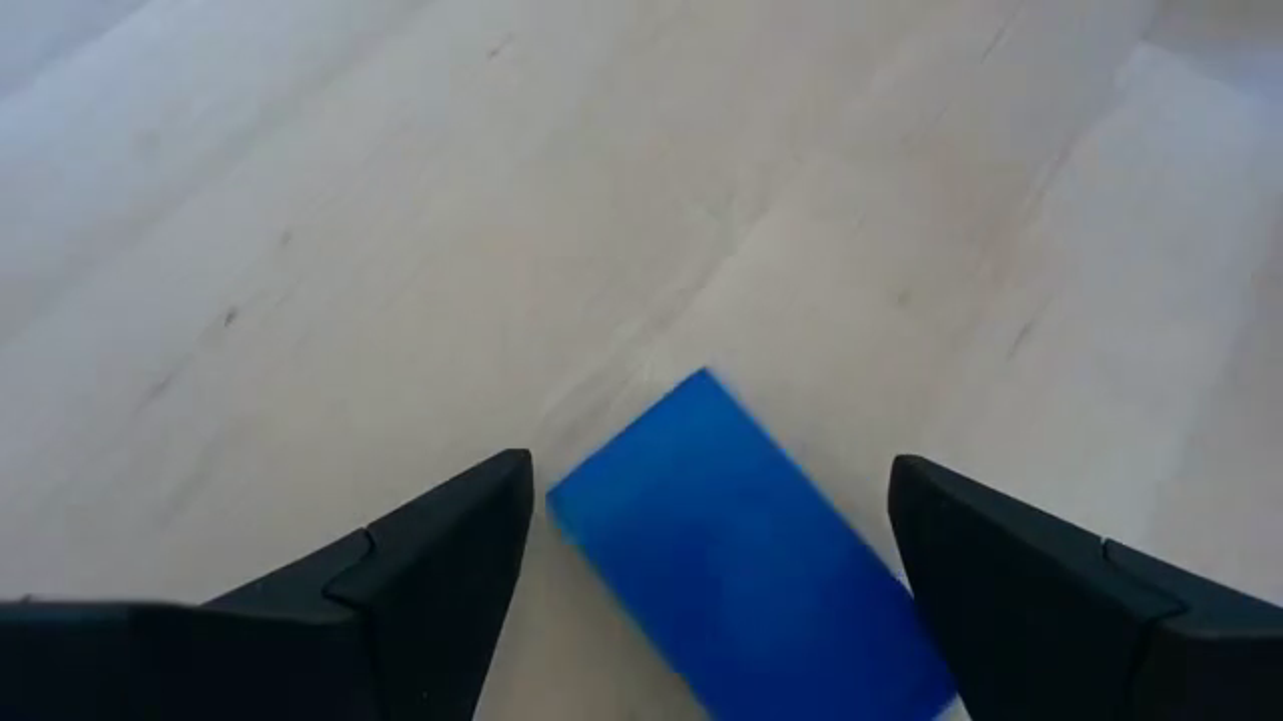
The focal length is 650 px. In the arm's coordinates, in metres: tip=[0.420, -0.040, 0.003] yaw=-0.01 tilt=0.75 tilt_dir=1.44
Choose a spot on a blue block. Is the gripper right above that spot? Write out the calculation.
Blue block: pixel (768, 603)
Where the gripper would land: (707, 480)
Gap right in the picture ~ 0.008 m
Gap up in the picture ~ -0.020 m
Picture right, in the arm's axes = (cos(yaw), sin(yaw)) = (cos(-0.01), sin(-0.01)) = (1.000, -0.010)
Picture up, in the arm's axes = (-sin(yaw), cos(yaw)) = (0.010, 1.000)
Move = gap right * picture right + gap up * picture up = 0.008 * (1.000, -0.010) + (-0.020) * (0.010, 1.000) = (0.008, -0.020) m
Goal = tip + move = (0.420, -0.040) + (0.008, -0.020) = (0.428, -0.060) m
Distance to move = sqrt(0.008**2 + (-0.020)**2) = 0.022 m
Lined up (within 0.02 m)? 0.022 >= 0.02, so no
